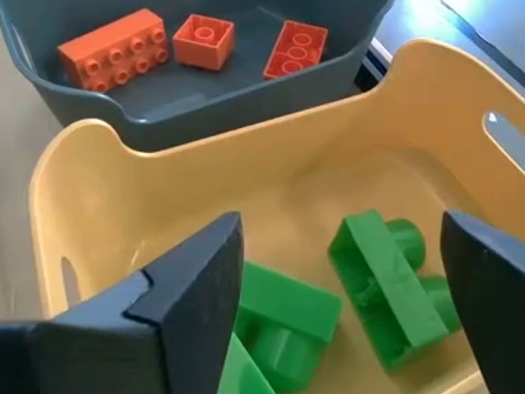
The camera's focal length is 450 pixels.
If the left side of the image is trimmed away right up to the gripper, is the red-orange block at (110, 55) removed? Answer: yes
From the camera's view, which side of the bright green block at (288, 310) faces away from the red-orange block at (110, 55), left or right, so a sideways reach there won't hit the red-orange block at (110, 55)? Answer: right
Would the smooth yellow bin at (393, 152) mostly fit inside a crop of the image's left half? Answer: no
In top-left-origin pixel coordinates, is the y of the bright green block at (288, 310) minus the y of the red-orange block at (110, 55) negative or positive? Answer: positive
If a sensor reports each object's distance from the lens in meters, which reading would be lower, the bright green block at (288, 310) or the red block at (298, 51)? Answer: the bright green block
